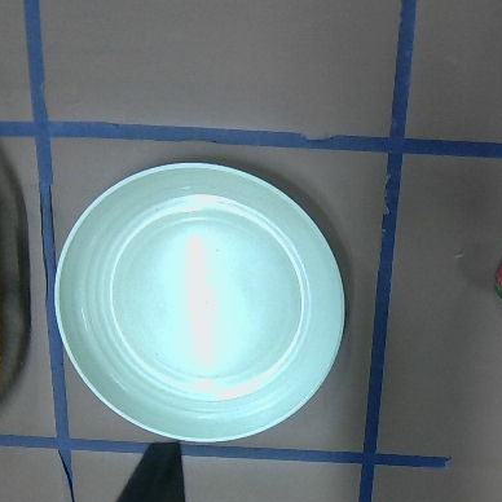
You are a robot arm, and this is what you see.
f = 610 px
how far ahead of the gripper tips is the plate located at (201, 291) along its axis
270 millimetres
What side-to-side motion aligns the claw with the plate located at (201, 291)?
left by 101 millimetres
